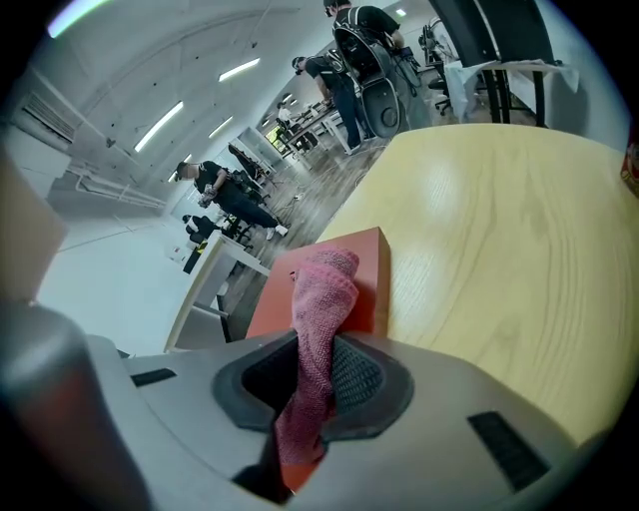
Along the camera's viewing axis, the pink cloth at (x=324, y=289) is 0.090 m out.
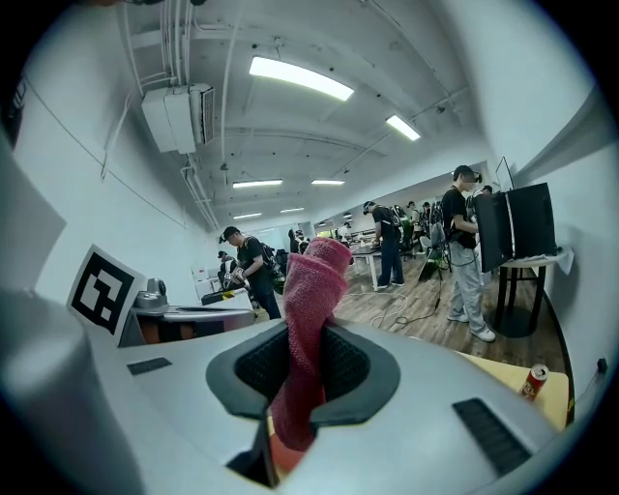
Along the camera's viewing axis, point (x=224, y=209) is 5.103 m out.
